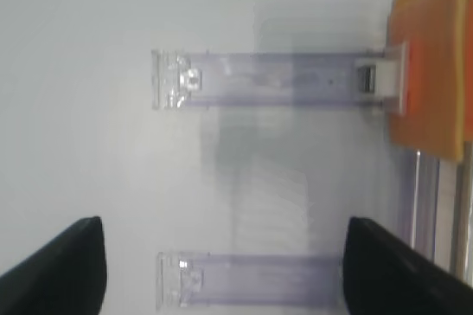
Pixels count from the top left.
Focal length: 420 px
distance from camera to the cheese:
20.8 cm
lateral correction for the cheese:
right
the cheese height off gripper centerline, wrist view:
2.8 cm up
